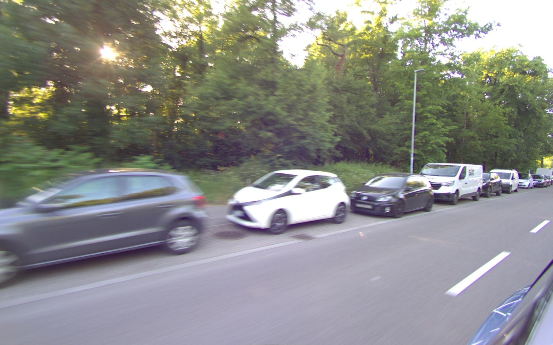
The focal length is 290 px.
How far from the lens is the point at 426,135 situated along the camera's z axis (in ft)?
72.6

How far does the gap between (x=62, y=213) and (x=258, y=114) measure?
328 inches

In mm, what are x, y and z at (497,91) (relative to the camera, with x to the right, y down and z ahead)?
(26105, -8698, 33202)

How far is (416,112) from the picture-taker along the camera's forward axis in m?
22.3

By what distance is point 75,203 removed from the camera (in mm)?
4269

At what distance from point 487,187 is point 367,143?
1125 centimetres

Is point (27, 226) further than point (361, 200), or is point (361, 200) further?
point (361, 200)

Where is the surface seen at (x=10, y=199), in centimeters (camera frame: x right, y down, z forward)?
(-390, 44, 424)

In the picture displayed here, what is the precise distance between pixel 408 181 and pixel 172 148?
15795 mm

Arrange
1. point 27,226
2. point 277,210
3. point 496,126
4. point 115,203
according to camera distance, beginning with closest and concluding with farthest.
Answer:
point 27,226
point 115,203
point 277,210
point 496,126

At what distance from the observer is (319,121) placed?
49.4 feet

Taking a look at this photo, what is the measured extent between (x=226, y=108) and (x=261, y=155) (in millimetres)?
2701

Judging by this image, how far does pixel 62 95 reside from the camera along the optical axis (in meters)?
10.4

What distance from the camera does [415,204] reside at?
1015 centimetres

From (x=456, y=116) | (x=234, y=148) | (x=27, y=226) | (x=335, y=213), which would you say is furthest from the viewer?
(x=456, y=116)

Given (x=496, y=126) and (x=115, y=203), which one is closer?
(x=115, y=203)

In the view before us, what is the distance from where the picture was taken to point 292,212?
7.06 meters

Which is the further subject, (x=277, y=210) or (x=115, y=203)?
(x=277, y=210)

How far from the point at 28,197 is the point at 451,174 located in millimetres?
15609

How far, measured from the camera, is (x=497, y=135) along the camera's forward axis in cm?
3515

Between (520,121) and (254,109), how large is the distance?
45.8 m

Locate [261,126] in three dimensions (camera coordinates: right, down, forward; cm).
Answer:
(-55, -196, 1360)

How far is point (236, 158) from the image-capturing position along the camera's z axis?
69.8 feet
